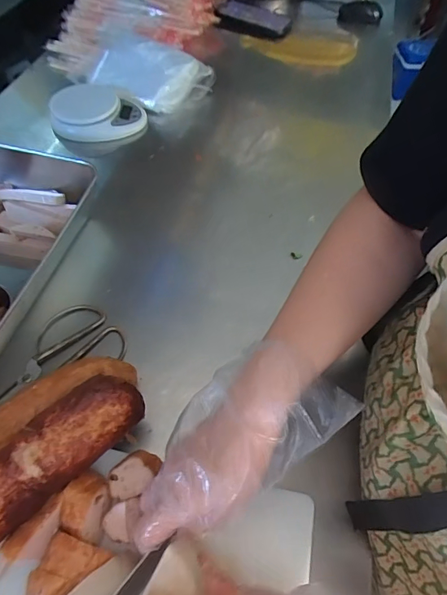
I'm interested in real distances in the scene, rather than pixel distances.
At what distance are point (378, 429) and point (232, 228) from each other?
0.356 m

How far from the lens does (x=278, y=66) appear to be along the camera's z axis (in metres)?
1.285

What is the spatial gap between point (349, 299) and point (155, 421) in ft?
0.768

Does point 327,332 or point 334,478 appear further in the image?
point 334,478

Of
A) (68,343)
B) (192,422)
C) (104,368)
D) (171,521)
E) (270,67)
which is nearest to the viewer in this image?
(171,521)

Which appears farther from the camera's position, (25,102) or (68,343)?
(25,102)

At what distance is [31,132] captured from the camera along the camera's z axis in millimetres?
692

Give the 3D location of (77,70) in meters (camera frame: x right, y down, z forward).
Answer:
(-0.283, -0.441, 0.805)

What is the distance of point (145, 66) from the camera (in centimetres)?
74.4

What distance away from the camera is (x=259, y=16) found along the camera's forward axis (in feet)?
3.263

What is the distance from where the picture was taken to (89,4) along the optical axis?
0.857 meters

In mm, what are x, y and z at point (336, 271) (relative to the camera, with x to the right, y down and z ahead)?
(89, -20, 326)

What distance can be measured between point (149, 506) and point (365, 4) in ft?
3.927

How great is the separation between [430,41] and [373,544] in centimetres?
264.1

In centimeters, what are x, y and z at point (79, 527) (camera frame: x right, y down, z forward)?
(-11.7, 18.7, 33.7)

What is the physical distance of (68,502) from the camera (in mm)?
344

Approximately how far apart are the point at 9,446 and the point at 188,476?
142 mm

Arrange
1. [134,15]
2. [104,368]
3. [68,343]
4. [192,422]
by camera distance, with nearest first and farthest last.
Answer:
[192,422], [104,368], [68,343], [134,15]

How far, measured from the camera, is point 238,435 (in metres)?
0.305

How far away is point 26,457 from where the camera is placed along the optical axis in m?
0.320

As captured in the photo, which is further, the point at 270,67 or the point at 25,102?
the point at 270,67

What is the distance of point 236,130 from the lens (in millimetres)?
1343

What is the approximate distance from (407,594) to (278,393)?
0.209 meters
